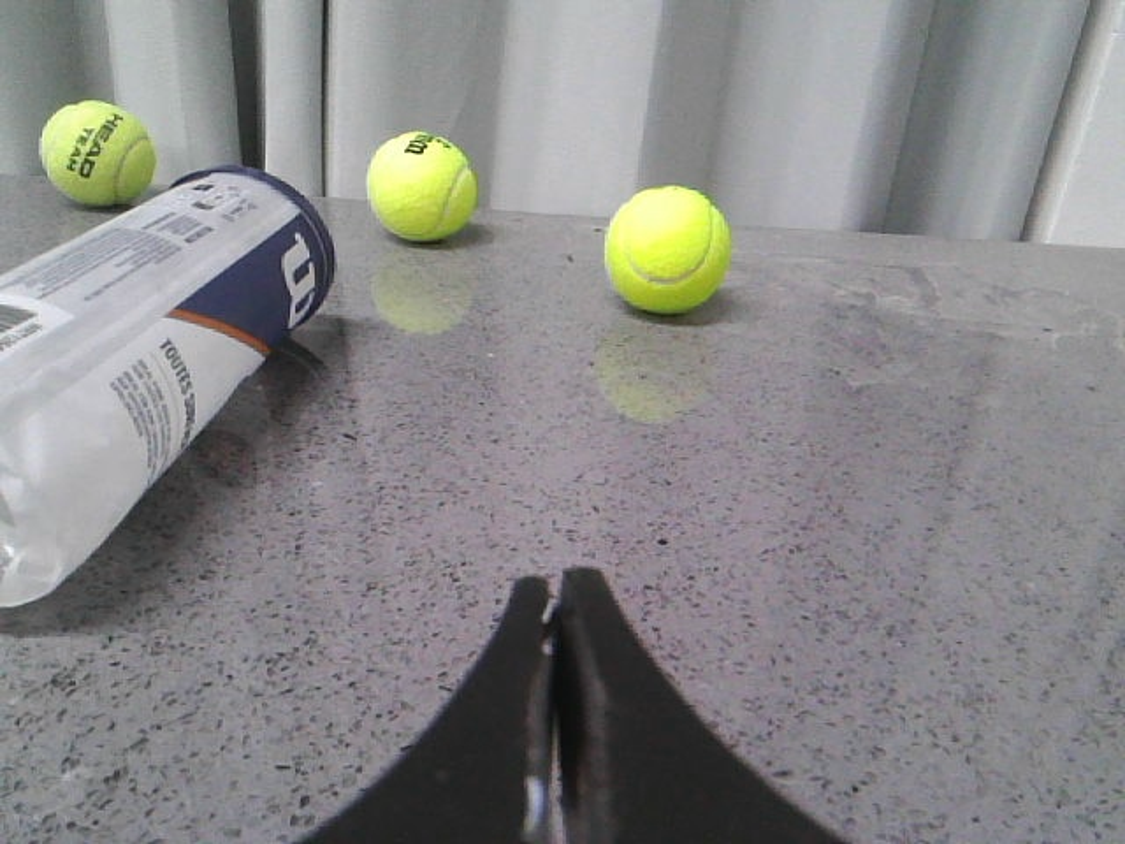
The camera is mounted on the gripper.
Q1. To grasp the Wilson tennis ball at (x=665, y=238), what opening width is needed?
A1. Something like 6 cm.

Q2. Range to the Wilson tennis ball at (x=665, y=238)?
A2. Looks like 43 cm.

